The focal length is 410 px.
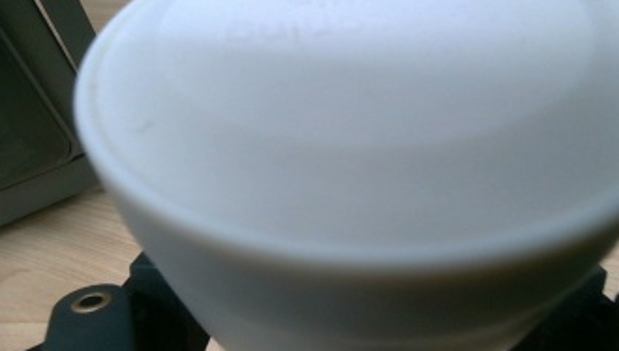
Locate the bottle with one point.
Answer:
(381,154)

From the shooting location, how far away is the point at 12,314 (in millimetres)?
174

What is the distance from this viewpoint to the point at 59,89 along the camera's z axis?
0.537ft

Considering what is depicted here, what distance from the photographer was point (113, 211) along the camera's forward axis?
0.212m

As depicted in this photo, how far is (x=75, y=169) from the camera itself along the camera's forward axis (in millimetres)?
196

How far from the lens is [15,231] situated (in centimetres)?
20.5

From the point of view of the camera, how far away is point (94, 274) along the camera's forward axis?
18.6 cm

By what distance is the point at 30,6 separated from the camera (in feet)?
0.468

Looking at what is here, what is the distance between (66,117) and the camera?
0.172m

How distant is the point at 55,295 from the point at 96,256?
0.93 inches

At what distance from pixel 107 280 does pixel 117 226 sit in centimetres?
3.1

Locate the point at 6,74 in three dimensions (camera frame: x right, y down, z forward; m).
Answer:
(-0.112, -0.037, 0.151)

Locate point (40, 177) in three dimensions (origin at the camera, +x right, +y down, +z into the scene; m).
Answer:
(-0.125, 0.001, 0.189)
